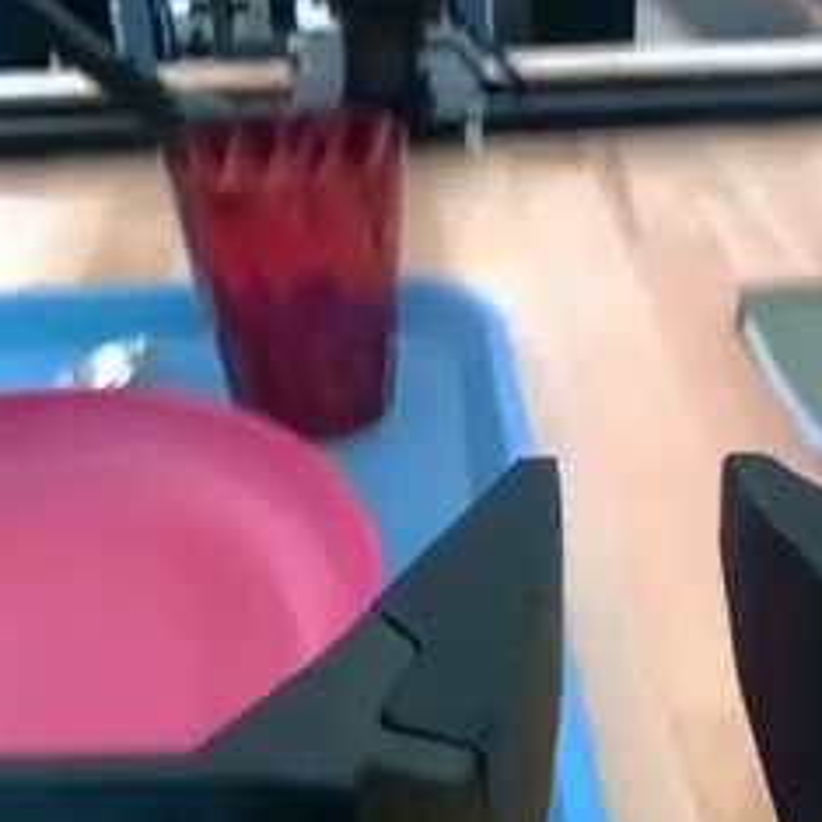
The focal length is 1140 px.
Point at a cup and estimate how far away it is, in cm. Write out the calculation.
Position in the image: (281, 176)
Opposite edges: (194, 274), (397, 274)
Size in the image = 397 - 194 = 203 px
True size ≈ 7.3 cm
Depth = focal length * true size / size in the image = 1140 * 7.3 / 203 = 41.0 cm
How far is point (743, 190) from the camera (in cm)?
67.7
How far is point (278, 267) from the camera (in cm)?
40.0
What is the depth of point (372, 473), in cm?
42.7
